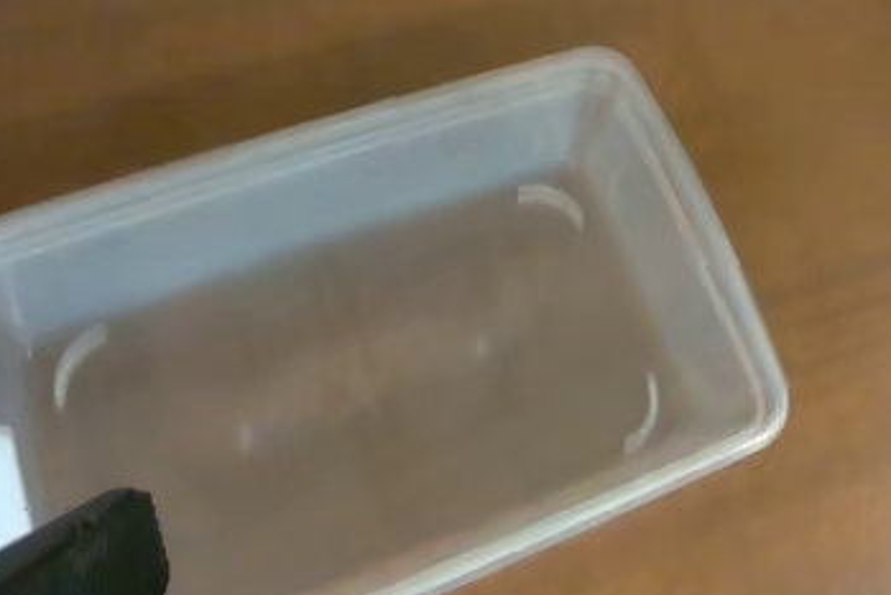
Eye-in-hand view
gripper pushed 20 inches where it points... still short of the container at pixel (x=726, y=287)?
no
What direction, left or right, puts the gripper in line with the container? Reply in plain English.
To center on the container, the arm must translate right.
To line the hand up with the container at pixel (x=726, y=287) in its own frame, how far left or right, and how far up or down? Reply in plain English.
To center the container at pixel (x=726, y=287) on the tool axis, the gripper moves 2.7 inches right and 3.9 inches down.
